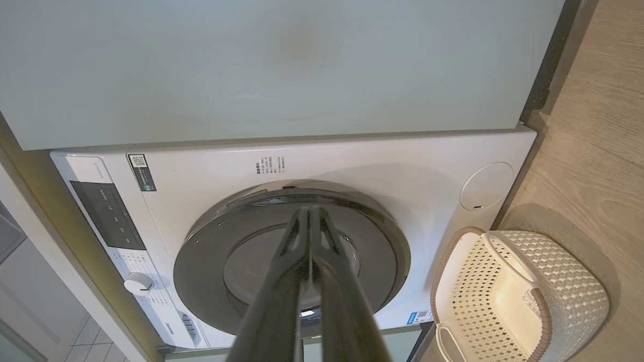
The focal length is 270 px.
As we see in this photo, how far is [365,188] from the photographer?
46.4 cm

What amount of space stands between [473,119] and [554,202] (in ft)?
0.730

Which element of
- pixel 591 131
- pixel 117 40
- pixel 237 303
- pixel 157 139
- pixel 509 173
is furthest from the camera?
pixel 237 303

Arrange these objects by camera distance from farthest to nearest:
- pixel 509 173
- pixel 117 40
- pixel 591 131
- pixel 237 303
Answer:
pixel 237 303 > pixel 509 173 > pixel 591 131 > pixel 117 40

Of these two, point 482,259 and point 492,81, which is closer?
point 492,81

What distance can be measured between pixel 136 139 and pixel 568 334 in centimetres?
65.3

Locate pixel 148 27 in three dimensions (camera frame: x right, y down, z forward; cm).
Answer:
(-20.0, -17.8, 28.9)

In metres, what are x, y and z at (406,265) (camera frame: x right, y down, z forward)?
(0.169, 0.171, 0.542)

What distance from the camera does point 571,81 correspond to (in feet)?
1.419

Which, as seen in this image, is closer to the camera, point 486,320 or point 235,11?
point 235,11

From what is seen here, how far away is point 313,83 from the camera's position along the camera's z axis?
1.167 feet

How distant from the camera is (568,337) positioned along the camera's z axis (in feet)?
1.171

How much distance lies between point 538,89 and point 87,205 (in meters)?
0.767

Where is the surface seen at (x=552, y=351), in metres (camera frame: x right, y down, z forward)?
(0.321, 0.237, 0.360)

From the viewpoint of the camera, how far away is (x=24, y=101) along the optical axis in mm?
301

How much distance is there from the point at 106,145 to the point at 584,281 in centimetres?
71.6

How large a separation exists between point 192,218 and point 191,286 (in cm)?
16.2

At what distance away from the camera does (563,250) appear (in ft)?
1.446

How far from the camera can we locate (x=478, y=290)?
0.607 meters

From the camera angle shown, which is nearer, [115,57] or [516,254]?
[115,57]

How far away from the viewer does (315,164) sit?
0.421 m

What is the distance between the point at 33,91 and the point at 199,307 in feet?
1.505

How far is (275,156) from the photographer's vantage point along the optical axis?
0.401 metres
